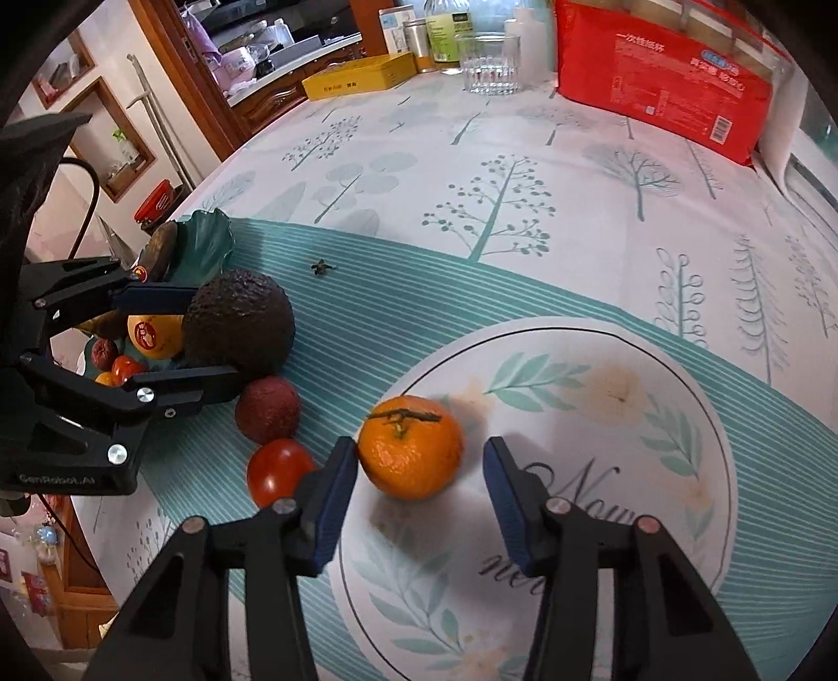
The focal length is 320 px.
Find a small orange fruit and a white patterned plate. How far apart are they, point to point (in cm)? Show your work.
Small orange fruit: at (408, 440), depth ≈ 10.4 cm
White patterned plate: at (621, 434), depth ≈ 12.0 cm
Gap in the image plane ≈ 9.4 cm
Depth gap = 12.0 - 10.4 = 1.6 cm
Distance = √(gap in the image plane² + depth gap²) = √(9.4² + 1.6²) = 9.5 cm
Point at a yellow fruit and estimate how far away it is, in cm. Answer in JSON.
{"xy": [155, 334], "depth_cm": 15.3}
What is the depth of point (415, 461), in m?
0.103
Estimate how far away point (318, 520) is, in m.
0.072
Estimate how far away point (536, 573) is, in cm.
6.2
